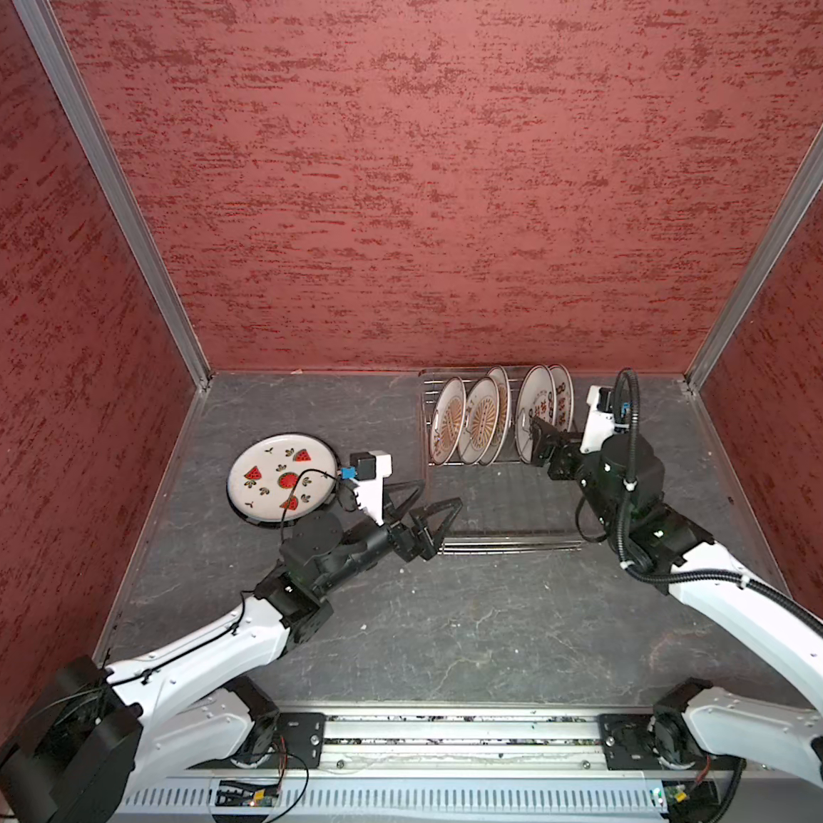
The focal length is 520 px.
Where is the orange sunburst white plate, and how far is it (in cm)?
(446, 425), 109.0 cm
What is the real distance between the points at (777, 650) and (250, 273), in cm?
105.0
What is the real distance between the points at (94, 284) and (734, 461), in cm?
131.9
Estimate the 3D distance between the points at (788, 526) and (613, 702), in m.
0.485
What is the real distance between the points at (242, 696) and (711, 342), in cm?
116.3
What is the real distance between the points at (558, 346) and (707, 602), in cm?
77.5
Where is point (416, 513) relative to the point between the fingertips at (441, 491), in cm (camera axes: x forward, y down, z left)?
-9.4, 1.5, 3.3
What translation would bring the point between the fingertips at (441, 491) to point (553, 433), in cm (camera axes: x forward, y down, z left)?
-3.5, -8.3, -15.2
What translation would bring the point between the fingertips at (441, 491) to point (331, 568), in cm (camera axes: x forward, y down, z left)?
-12.2, 7.5, 13.3
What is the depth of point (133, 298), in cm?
100.0
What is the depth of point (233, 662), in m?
0.532
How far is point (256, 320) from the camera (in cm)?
116.0
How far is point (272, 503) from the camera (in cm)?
98.1
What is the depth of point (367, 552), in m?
0.661
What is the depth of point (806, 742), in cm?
48.0
